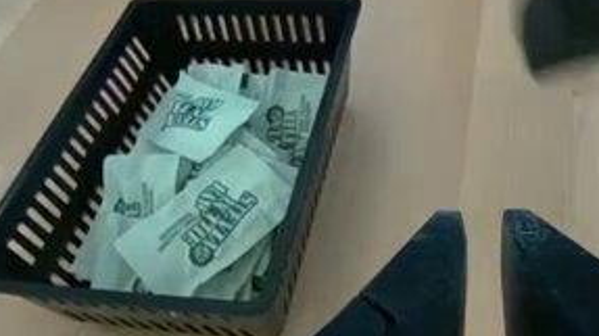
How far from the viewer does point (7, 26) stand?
1.452 ft

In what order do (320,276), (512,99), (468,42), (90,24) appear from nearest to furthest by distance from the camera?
(320,276), (512,99), (468,42), (90,24)

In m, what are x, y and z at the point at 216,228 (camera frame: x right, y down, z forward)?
(-0.029, 0.022, 0.256)

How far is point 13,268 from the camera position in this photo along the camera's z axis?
0.862 ft

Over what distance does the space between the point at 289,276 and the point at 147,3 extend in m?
0.163

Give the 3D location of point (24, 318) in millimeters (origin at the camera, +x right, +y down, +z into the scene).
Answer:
(-110, 60, 297)

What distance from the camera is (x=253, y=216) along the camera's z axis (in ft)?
0.844

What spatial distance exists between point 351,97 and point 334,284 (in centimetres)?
10.7

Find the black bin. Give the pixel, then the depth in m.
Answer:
(172, 159), 0.274 m

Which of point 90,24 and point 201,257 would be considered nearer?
point 201,257

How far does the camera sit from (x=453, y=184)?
11.51 inches

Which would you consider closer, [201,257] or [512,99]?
[201,257]

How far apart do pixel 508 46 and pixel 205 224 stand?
185 mm

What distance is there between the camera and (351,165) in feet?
1.024

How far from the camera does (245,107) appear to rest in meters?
0.280

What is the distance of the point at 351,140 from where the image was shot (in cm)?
32.2

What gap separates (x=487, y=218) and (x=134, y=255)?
0.139 metres

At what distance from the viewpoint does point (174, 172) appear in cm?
27.2
